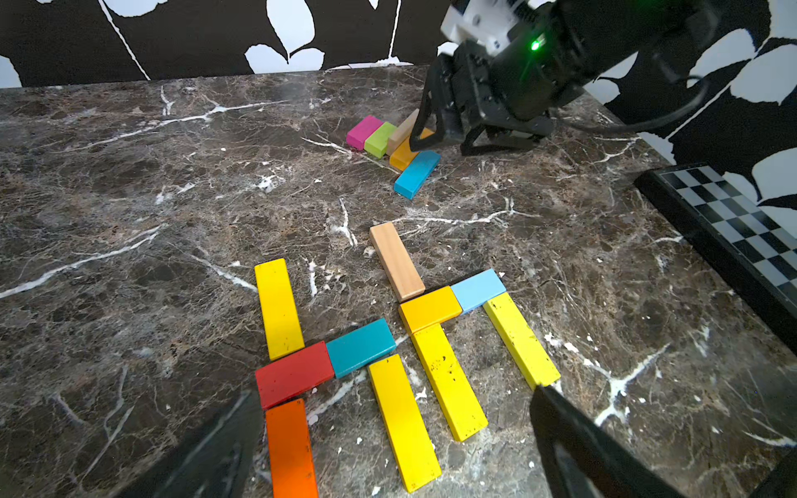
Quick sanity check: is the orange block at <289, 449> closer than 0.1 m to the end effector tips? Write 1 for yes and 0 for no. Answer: 0
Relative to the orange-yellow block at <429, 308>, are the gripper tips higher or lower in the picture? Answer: lower
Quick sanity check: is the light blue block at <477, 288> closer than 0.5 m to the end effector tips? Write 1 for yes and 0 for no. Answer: 1
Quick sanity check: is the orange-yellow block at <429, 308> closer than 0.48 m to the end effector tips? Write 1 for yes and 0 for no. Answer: 1
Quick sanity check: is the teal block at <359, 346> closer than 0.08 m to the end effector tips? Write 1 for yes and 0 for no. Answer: 0
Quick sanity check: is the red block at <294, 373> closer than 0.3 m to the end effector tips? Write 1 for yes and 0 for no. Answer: 1
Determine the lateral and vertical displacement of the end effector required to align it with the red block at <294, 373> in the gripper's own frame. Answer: left by 0.082 m and down by 0.111 m
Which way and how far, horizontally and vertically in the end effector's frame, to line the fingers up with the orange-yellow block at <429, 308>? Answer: right by 0.039 m and down by 0.098 m
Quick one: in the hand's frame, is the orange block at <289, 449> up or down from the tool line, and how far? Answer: down by 0.138 m
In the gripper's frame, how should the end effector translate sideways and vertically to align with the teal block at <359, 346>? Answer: left by 0.029 m and down by 0.107 m
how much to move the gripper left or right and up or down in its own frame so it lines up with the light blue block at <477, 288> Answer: right by 0.095 m and down by 0.094 m
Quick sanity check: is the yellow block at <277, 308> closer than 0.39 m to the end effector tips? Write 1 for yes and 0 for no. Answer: 1
